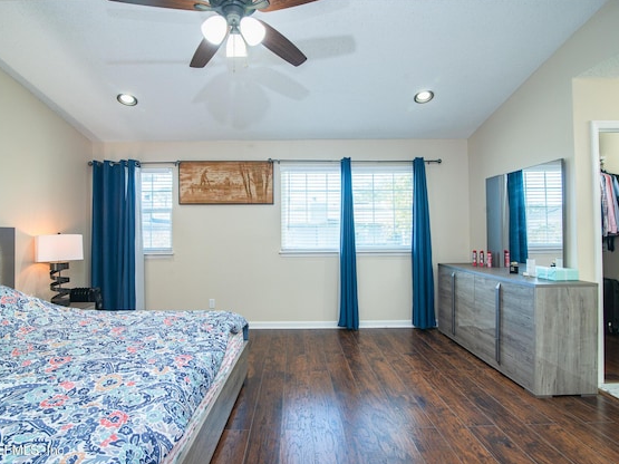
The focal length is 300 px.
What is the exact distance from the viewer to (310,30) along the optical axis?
2.43 m

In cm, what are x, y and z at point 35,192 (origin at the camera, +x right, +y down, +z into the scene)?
(-275, -40, 293)

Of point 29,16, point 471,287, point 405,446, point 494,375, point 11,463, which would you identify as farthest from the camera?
point 471,287

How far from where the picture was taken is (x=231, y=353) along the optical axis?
2206 millimetres

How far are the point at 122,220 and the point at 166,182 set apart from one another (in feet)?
2.37

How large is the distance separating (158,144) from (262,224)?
67.9 inches

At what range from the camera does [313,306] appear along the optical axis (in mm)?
3981

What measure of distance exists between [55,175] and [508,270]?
492 cm

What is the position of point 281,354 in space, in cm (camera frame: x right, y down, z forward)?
(-30, 127, 312)

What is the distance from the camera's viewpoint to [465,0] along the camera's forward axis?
2.25 metres

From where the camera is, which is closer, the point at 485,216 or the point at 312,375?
the point at 312,375

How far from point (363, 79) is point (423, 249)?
214 centimetres

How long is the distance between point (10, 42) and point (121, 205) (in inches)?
70.0

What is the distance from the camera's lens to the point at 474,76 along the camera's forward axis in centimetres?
300

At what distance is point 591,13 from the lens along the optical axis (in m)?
2.39

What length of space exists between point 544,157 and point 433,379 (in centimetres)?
227

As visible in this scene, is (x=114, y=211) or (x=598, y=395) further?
(x=114, y=211)

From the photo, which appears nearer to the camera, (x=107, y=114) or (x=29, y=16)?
(x=29, y=16)

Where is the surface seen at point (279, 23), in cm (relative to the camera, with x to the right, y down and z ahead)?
(-24, -161, 234)

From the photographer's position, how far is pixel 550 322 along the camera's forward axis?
2.38 m

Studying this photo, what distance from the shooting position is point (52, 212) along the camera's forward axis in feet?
10.4

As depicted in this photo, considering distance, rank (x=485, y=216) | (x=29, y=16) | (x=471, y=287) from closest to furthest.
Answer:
(x=29, y=16), (x=471, y=287), (x=485, y=216)

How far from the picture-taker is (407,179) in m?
4.12
